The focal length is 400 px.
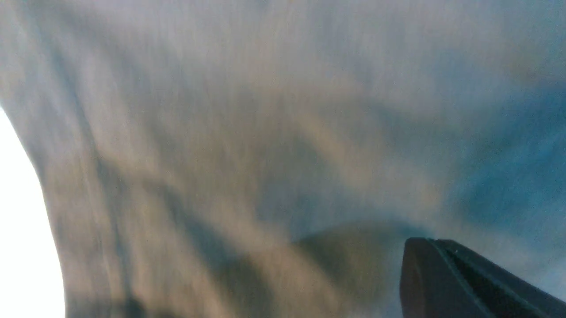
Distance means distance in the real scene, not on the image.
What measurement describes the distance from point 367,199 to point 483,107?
4.7cm

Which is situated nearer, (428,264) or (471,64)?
(428,264)

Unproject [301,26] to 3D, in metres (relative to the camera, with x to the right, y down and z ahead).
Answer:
(0.005, -0.043, 0.125)

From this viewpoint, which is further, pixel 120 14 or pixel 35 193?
pixel 35 193

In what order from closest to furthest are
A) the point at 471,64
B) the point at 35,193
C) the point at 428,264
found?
the point at 428,264
the point at 471,64
the point at 35,193

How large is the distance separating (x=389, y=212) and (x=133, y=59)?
101 mm

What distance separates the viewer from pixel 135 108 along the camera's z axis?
141 millimetres

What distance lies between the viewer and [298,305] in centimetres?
14.4

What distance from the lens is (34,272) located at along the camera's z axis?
16.2 centimetres

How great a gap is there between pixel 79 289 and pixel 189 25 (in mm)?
116

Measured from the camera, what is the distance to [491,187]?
138 mm

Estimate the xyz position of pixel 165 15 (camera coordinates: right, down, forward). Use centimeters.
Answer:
(-3.8, -4.8, 12.9)

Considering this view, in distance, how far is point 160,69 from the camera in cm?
13.6

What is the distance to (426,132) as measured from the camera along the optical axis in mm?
131

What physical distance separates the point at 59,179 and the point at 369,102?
0.382 ft

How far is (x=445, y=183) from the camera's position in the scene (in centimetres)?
13.6

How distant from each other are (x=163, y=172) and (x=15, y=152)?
5.5 centimetres

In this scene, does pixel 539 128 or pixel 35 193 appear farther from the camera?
pixel 35 193

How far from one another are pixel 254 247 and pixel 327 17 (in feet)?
0.270

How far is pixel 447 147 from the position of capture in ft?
0.434

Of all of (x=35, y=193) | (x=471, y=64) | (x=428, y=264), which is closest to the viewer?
(x=428, y=264)

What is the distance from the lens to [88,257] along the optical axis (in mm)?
160

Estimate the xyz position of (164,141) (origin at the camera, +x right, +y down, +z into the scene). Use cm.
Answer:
(-4.3, -0.8, 14.2)
